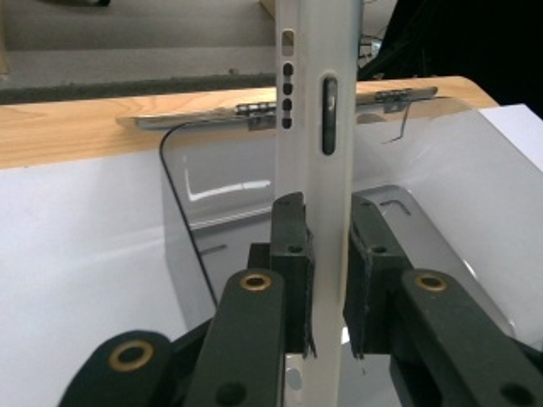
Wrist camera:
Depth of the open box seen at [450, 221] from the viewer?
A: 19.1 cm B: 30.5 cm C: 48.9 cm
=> B
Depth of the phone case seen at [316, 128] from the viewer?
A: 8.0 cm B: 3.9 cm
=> A
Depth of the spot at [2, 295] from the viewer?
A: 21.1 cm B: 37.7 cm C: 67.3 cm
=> A
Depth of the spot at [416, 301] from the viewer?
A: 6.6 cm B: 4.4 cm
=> A
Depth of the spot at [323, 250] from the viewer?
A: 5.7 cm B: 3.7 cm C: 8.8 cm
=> C
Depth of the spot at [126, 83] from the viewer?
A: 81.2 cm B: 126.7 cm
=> B
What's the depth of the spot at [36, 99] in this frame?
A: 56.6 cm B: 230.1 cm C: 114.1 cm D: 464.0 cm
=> C
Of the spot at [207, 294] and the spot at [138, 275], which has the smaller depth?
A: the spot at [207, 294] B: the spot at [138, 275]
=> A
